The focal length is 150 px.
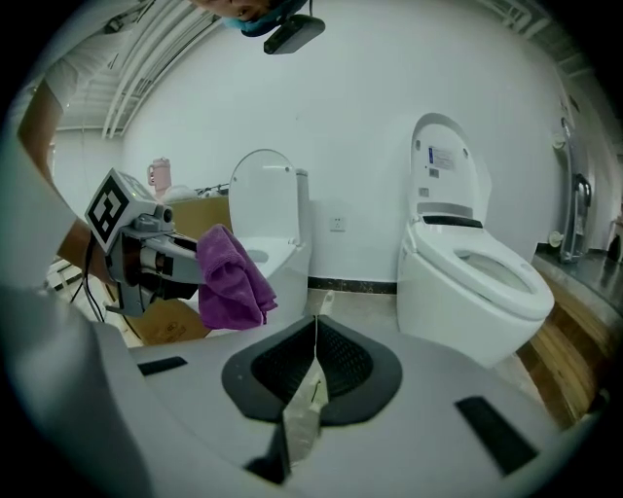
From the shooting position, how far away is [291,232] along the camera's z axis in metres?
0.61

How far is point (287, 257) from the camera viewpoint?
0.50 m

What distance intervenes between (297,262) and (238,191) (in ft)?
1.41

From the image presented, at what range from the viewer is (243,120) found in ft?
2.42

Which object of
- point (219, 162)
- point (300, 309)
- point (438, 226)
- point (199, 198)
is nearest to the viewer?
point (438, 226)

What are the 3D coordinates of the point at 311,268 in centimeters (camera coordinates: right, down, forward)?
(-1.3, 15.7, 93.8)

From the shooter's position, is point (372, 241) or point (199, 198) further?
point (372, 241)

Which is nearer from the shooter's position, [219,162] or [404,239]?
[404,239]

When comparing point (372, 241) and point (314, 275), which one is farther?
point (314, 275)

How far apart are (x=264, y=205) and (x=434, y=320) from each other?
2.448 ft

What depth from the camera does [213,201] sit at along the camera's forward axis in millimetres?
628

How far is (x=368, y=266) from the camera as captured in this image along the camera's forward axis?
0.83 meters

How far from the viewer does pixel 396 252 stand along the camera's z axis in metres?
0.76

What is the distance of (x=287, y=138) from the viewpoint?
0.72m

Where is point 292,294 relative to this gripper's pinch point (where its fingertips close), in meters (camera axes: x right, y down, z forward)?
(-0.079, 0.157, 0.491)

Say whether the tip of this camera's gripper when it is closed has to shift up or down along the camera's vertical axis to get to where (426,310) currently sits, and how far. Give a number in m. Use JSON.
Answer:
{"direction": "down", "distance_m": 0.155}

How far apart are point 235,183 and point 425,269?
0.83 meters

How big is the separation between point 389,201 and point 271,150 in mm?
619

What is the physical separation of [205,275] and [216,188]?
97.1 cm

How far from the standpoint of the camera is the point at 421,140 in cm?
49.2

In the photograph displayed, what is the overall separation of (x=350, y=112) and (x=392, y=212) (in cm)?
57.9

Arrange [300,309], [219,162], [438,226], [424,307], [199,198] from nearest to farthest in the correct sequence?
[424,307] < [438,226] < [199,198] < [300,309] < [219,162]

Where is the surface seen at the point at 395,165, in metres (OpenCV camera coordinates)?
(0.417, -0.399, 0.632)

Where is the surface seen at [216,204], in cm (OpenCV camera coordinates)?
(-48.5, -20.1, 64.8)

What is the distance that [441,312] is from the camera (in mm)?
306

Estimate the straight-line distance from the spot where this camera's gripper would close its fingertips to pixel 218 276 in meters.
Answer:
0.09

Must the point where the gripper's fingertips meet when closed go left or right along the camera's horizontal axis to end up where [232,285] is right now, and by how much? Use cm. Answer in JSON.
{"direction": "left", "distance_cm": 7.6}
